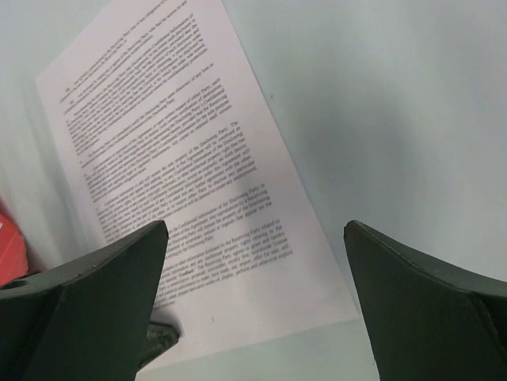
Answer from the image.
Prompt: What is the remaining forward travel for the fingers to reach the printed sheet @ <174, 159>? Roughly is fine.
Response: around 10 cm

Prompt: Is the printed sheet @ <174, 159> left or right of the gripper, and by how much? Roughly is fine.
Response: 6 cm left

